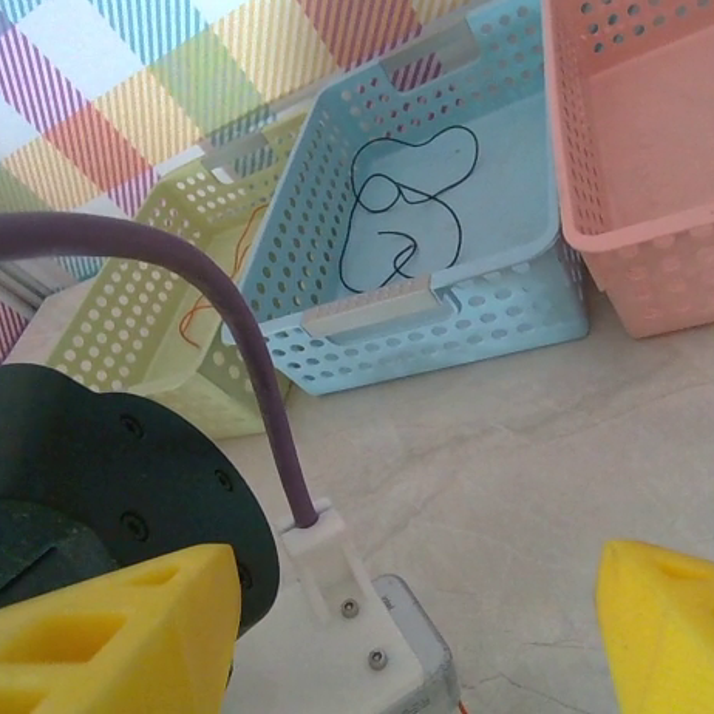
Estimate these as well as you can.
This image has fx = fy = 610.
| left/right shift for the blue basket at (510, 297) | 0.051 m right |
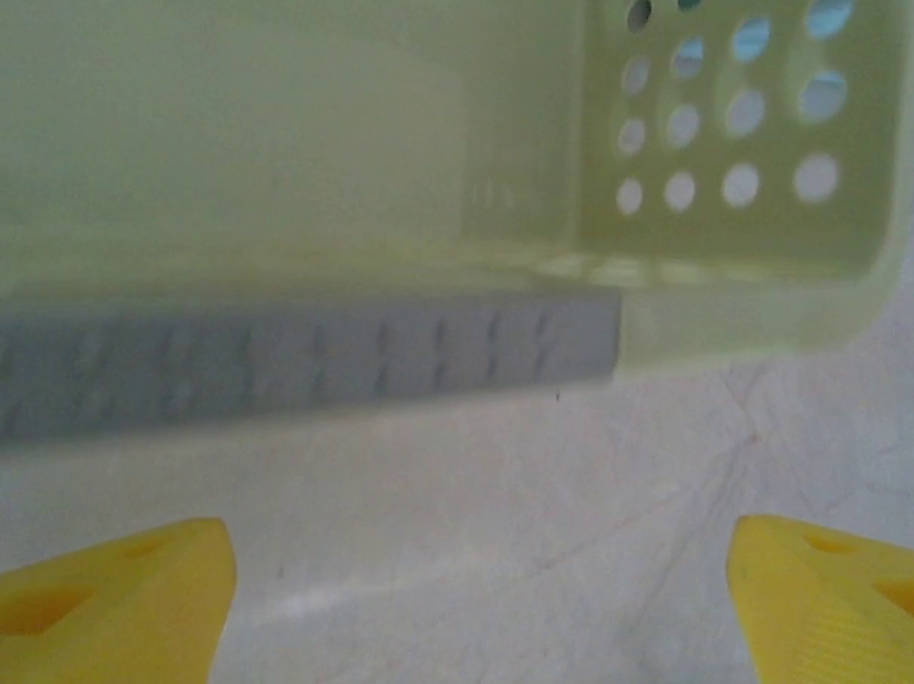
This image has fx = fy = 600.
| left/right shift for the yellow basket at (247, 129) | 0.049 m left |
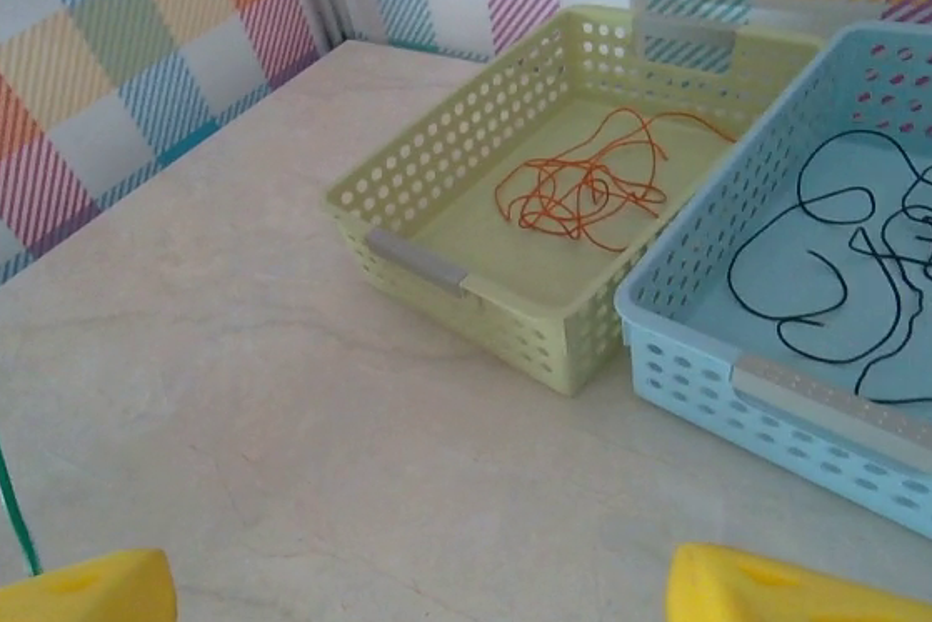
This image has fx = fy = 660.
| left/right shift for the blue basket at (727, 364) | 0.134 m right |
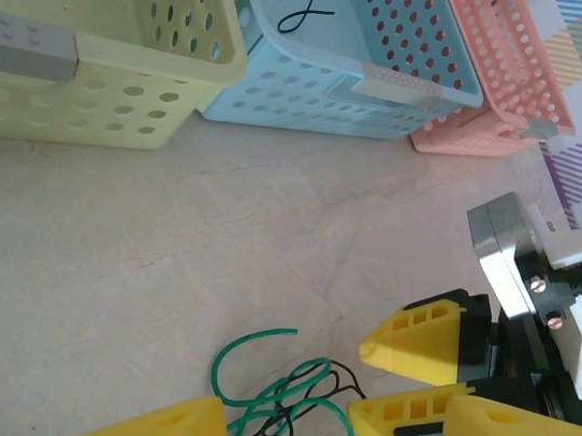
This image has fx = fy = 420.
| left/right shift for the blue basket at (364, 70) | 0.018 m right |
